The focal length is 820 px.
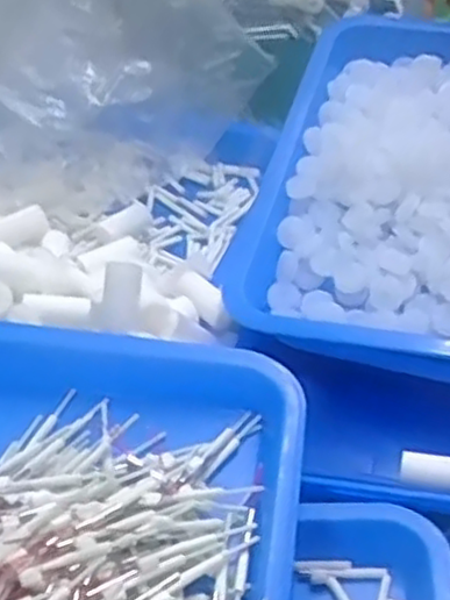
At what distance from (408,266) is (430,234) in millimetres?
27

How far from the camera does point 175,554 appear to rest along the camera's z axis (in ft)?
1.142

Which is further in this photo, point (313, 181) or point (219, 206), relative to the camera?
point (219, 206)

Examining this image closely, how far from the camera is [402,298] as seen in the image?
49.9 centimetres

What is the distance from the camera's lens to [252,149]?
27.19 inches

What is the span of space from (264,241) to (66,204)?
0.194 m

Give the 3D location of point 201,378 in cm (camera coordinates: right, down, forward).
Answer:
(-1.2, 4.1, 42.6)

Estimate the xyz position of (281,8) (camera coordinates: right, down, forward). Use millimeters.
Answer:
(61, -301, 892)

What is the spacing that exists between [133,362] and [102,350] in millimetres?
16

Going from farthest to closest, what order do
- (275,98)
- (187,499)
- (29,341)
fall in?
1. (275,98)
2. (29,341)
3. (187,499)

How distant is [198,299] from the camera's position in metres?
0.521

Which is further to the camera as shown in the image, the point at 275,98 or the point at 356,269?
the point at 275,98

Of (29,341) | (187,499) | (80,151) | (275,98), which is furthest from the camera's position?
(275,98)

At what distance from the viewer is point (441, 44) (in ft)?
2.130

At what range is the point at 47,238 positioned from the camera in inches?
23.75

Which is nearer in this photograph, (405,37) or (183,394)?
(183,394)

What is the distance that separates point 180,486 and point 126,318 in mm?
123

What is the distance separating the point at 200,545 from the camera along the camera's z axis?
1.158 feet

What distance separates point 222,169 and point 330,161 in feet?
0.516

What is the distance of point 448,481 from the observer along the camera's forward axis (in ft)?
1.409

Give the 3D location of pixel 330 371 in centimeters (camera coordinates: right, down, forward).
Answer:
(6.3, 4.3, 48.4)

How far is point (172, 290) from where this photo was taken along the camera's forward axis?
1.738 feet

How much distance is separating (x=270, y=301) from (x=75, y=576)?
0.233 m
